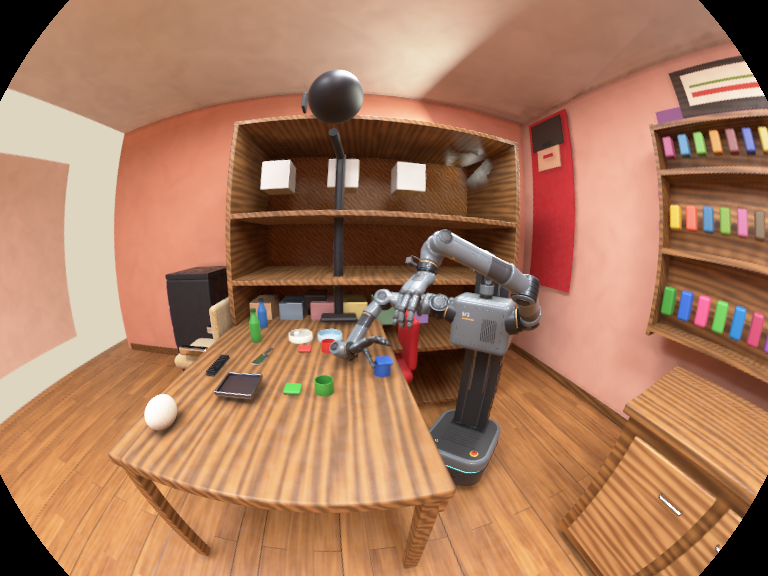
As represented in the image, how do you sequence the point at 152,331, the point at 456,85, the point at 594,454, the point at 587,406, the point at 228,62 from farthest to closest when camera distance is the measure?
the point at 152,331 > the point at 456,85 > the point at 587,406 > the point at 228,62 > the point at 594,454

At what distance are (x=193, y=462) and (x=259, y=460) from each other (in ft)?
0.69

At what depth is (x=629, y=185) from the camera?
4.230ft

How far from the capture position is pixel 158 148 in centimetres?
192.3

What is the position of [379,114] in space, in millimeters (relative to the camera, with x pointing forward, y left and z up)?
(2316, 48, 1852)

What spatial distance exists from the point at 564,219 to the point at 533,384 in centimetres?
171.3

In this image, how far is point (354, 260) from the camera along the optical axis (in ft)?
8.25

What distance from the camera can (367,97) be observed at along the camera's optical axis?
225.4cm

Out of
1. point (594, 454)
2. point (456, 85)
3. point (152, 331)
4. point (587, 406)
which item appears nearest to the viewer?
point (594, 454)

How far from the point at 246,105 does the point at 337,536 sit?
3.69 meters

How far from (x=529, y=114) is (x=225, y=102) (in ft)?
11.60

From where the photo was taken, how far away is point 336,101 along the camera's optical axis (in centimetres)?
112.1

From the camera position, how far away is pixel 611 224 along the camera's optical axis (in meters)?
1.56

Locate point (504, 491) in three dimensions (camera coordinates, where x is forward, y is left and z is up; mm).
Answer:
(1055, -705, -1191)

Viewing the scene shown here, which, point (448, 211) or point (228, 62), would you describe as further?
point (448, 211)

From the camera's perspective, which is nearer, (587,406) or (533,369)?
(587,406)

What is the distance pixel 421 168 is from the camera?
1767mm

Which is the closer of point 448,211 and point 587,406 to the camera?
point 587,406

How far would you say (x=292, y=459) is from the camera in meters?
0.58

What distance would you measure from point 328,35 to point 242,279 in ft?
6.50

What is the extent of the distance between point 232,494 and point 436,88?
3.19 metres

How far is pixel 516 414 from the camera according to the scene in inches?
70.11

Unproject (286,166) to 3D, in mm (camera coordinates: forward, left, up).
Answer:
(1615, 700, 872)
